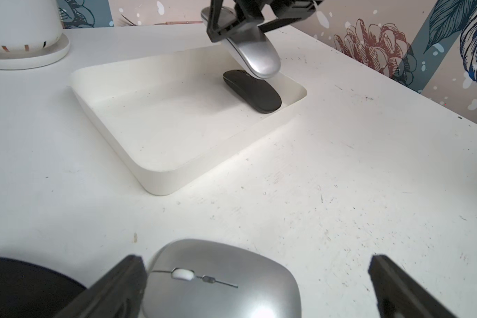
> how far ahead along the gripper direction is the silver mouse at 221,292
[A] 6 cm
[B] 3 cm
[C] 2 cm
[B]
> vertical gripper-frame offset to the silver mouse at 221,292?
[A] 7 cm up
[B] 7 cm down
[B]
